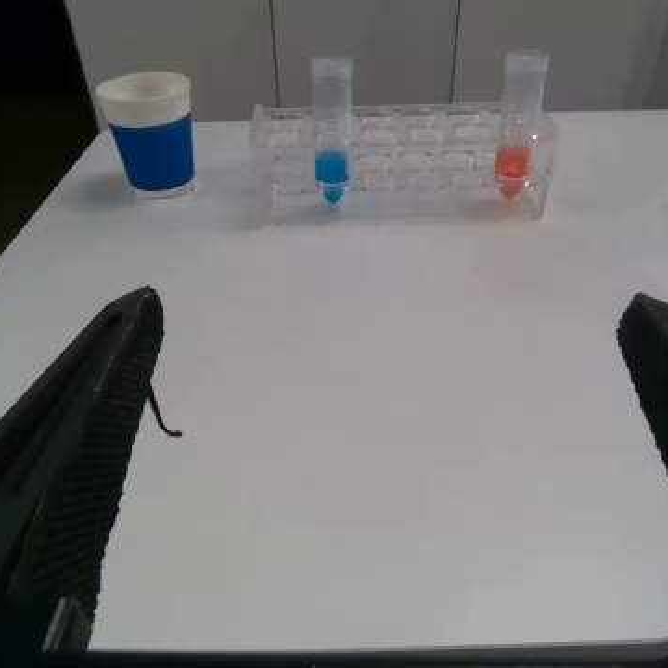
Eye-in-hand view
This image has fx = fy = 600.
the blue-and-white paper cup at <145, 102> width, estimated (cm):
6
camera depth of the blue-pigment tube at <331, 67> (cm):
45
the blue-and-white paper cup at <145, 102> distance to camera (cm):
48
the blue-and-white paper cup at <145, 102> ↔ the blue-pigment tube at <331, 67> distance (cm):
15
